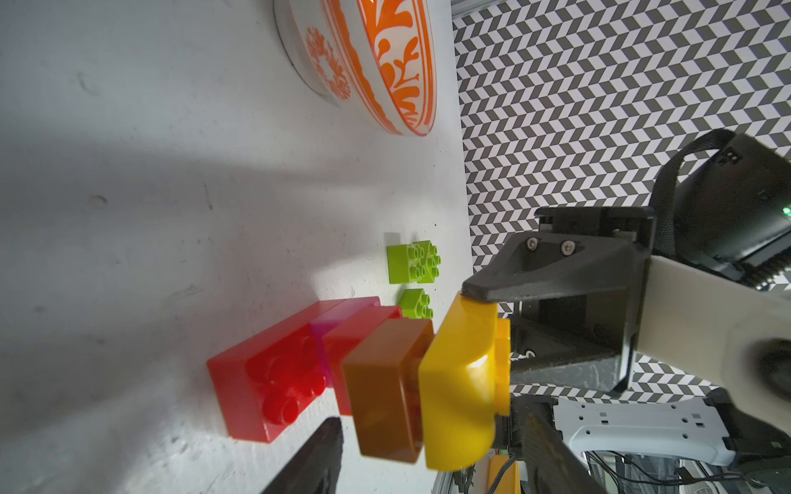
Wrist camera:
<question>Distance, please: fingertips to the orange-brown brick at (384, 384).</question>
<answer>The orange-brown brick at (384, 384) is 25 mm away.</answer>
